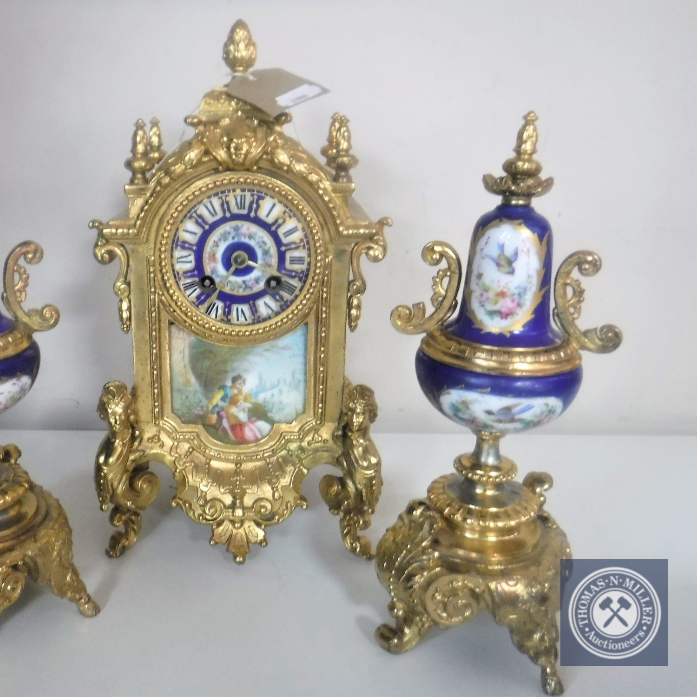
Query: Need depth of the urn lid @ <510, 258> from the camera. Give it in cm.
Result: 53.3 cm
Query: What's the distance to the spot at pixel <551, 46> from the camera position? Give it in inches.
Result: 29.0 in
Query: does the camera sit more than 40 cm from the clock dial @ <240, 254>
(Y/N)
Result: Y
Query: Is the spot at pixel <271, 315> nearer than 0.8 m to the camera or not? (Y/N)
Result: Y
